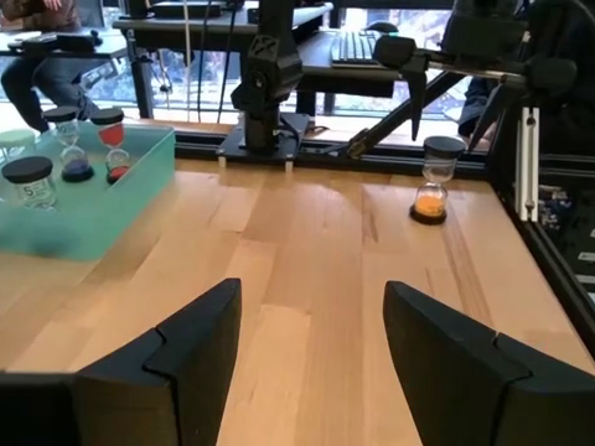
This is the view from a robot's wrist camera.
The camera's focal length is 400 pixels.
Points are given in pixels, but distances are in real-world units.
Length of the straight line joining the spot at pixel 55,114 and the spot at pixel 190,263?
12.2 in
Is the gap between the camera and the spot at pixel 243,397 smaller than 6.6 in? (Y/N)
N
what depth is the spot at pixel 55,114 at
21.0 in
Range to the spot at pixel 78,319?
14.0 in
If you stretched a string from the spot at pixel 67,68 straight to the spot at pixel 241,143, how long would it be?
89.3 in
